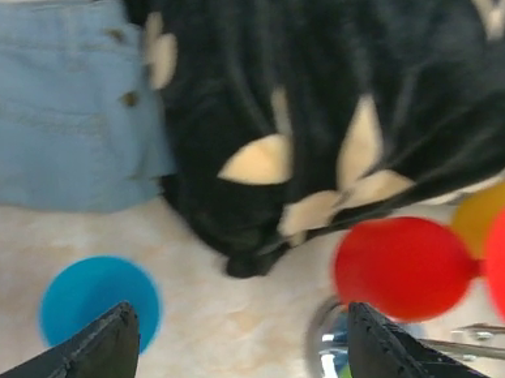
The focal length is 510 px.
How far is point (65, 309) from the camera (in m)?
0.36
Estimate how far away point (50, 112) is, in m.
0.49
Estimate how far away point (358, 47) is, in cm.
42.7
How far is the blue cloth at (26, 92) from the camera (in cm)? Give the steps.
True span ≈ 19.7 cm
Edge pixels: (24, 3), (29, 207)
Span in pixels = √((29 − 24)² + (207 − 3)²) = 204 px
Distance = focal length × true span / span in pixels = 510 × 19.7 / 204 = 49.2 cm
